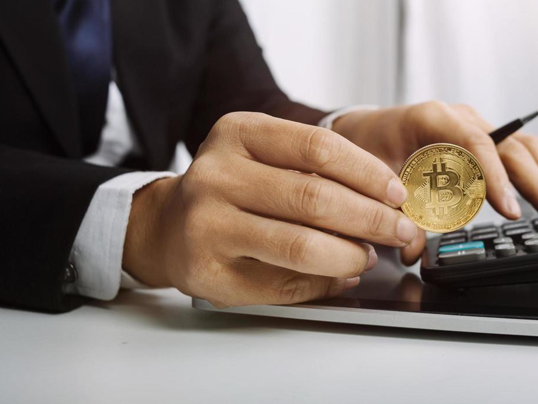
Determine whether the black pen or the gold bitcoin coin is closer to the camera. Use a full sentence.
Of the black pen and the gold bitcoin coin, the shallower in depth is the gold bitcoin coin.
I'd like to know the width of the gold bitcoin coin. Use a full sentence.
A gripper closing on the gold bitcoin coin needs an opening of about 0.041 m.
